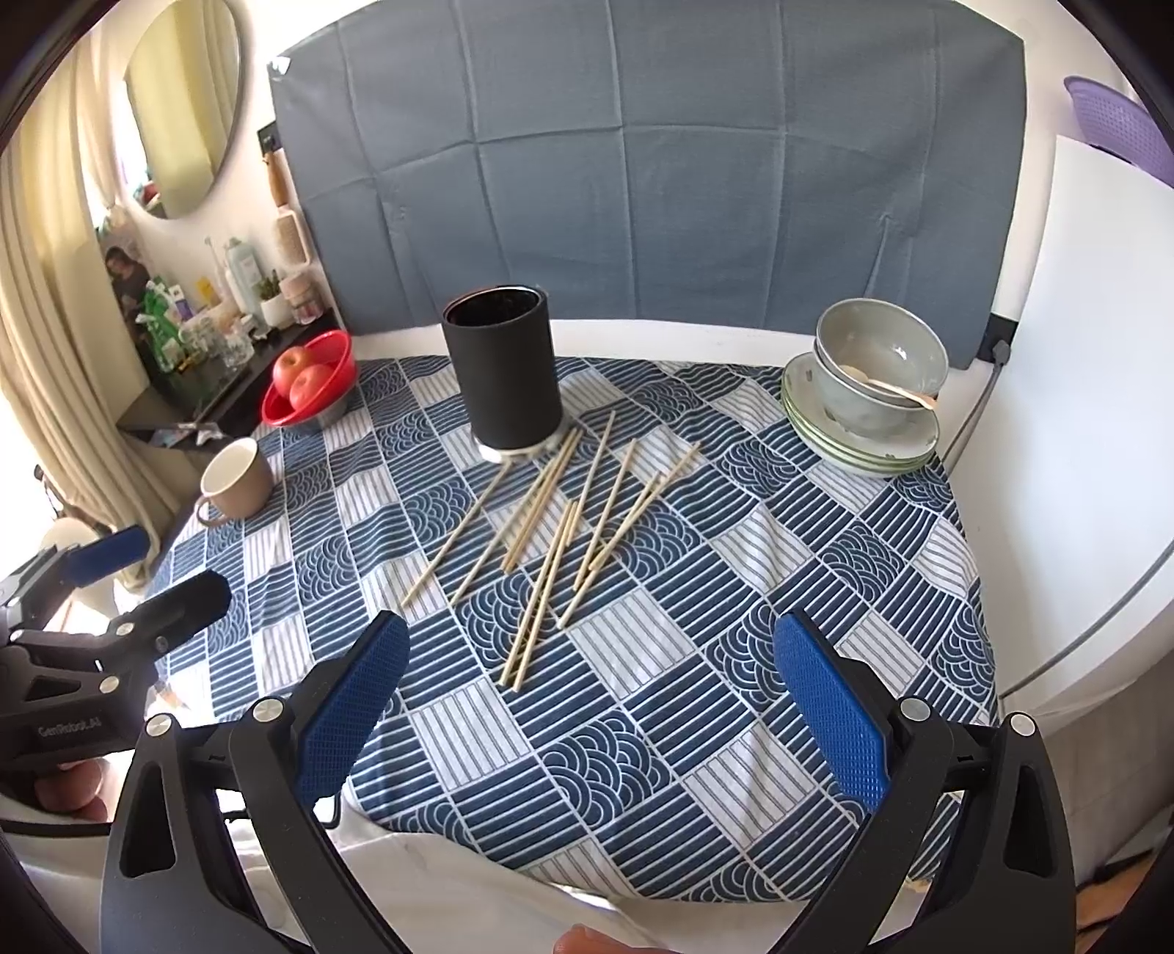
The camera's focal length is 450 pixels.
Input: How much is the width of the black cylindrical holder?
A) 183 mm
B) 29 mm
C) 54 mm
D) 99 mm
Output: D) 99 mm
Input: Need the closer of the beige mug and the blue patterned cloth to the camera.
A) the blue patterned cloth
B) the beige mug
Output: A) the blue patterned cloth
